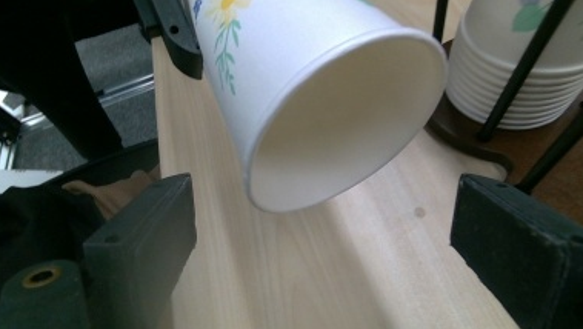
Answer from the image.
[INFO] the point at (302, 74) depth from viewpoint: 3in
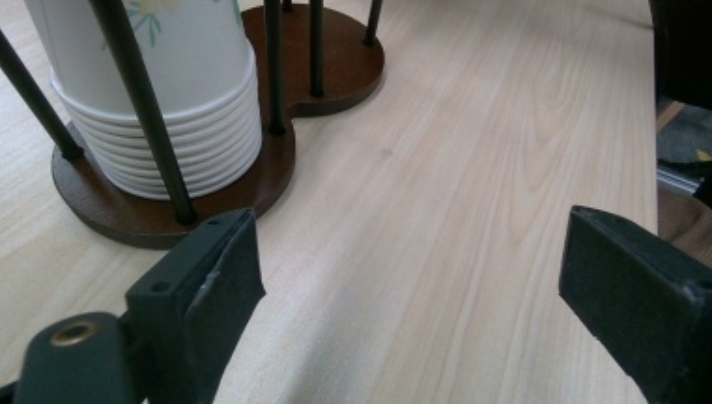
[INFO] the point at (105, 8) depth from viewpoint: 4in
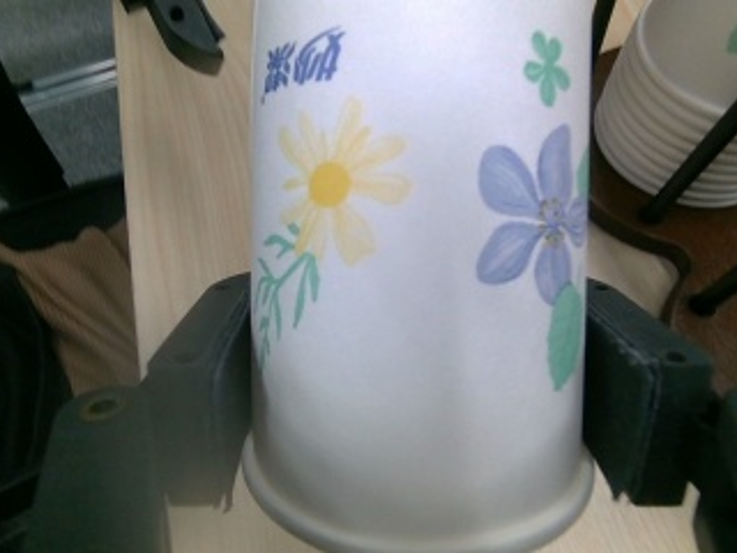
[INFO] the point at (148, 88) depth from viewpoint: 10in
